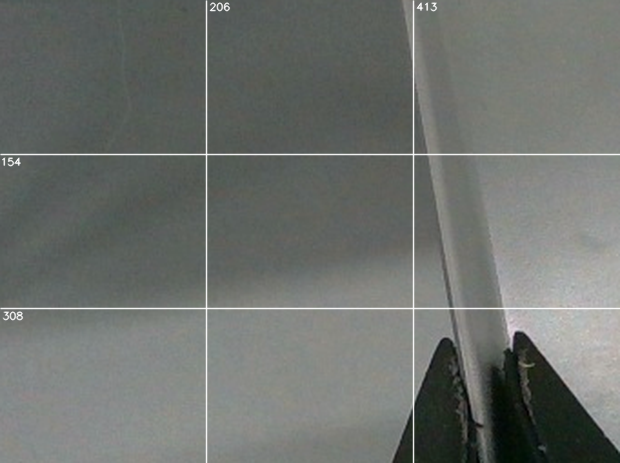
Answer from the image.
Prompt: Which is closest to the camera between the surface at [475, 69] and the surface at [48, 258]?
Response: surface at [475, 69]

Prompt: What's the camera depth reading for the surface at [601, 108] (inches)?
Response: 4.6

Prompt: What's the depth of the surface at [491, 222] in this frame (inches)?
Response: 4.4

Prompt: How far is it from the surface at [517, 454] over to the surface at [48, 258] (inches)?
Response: 39.8

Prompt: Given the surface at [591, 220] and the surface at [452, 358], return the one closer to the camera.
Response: surface at [452, 358]

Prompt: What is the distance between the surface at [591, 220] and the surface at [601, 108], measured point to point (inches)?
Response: 0.8

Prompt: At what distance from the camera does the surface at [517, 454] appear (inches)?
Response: 3.3

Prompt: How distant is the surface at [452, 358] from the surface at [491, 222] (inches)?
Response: 1.3

